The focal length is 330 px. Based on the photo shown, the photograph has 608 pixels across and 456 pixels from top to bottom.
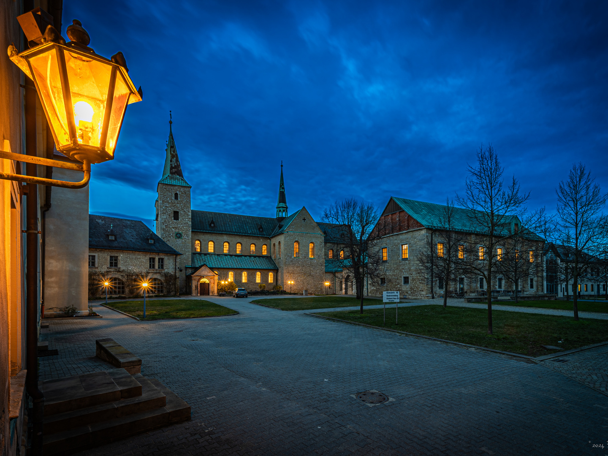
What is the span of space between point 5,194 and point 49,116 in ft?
3.65

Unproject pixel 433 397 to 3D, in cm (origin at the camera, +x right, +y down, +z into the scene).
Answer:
(273, 358, 681)

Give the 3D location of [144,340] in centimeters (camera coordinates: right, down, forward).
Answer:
(-632, 446, 1329)

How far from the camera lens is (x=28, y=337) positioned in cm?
418

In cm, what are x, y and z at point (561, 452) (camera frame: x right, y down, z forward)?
(385, 336, 476)

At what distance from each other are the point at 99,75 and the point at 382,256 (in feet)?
147

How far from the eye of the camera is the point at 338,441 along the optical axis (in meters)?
5.16

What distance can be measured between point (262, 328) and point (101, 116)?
14968mm

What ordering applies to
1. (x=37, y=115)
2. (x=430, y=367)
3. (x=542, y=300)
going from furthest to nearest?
(x=542, y=300), (x=430, y=367), (x=37, y=115)

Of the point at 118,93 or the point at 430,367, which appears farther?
the point at 430,367

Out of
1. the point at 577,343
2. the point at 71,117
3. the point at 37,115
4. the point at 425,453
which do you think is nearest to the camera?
the point at 71,117

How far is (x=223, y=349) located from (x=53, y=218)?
14964 mm

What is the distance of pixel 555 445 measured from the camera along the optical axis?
494cm

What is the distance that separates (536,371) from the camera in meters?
8.57

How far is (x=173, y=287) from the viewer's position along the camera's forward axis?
1641 inches

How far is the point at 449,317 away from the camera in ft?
66.3

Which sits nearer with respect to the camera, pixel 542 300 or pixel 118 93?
pixel 118 93

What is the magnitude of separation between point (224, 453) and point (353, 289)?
5053cm

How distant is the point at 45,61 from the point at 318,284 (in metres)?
50.7

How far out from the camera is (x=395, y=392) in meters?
7.17

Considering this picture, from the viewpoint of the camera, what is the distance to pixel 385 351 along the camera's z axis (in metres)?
11.0

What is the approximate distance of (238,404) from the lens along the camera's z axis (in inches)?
261

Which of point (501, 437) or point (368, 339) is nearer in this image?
point (501, 437)
